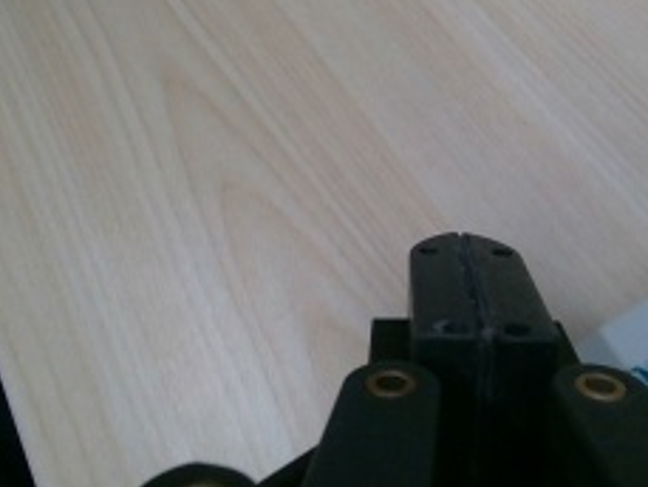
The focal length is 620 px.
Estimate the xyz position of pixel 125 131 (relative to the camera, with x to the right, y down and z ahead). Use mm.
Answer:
(-53, -30, 173)

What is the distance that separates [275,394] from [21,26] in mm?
145

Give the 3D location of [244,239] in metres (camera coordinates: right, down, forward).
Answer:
(-0.018, -0.001, 0.150)

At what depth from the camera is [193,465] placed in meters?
0.062

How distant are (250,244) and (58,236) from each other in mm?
53

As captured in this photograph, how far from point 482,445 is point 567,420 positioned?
0.047 ft

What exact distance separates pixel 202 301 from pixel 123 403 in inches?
1.10

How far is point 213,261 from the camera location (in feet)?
0.492

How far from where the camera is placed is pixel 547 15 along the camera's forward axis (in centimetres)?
14.9

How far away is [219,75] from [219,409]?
8.9cm

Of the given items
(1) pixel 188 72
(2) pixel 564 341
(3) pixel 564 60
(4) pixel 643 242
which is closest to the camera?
(2) pixel 564 341

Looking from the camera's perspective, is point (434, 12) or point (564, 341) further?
point (434, 12)

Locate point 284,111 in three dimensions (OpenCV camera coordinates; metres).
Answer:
(-0.010, -0.034, 0.161)

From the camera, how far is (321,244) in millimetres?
144

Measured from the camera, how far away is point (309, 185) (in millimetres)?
150

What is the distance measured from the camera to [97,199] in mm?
167

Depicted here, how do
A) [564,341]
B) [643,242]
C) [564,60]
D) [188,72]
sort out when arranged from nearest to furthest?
[564,341]
[643,242]
[564,60]
[188,72]

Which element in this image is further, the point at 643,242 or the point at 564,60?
the point at 564,60

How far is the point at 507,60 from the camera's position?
14.7 cm

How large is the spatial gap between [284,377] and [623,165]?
88 mm

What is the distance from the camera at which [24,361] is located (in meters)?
0.155

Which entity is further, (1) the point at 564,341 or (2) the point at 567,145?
(2) the point at 567,145

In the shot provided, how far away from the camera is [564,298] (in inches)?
4.84
